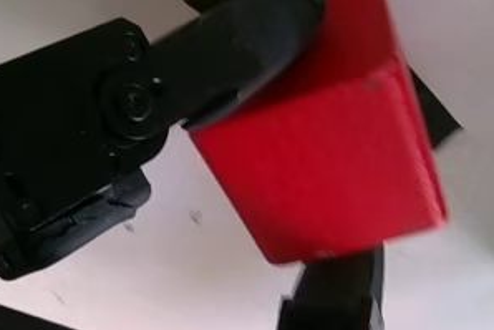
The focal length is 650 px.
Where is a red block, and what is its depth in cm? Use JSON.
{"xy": [325, 171], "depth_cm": 14.4}
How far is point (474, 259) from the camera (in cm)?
22.7
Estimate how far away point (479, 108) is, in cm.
18.5
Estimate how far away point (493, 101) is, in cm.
18.3
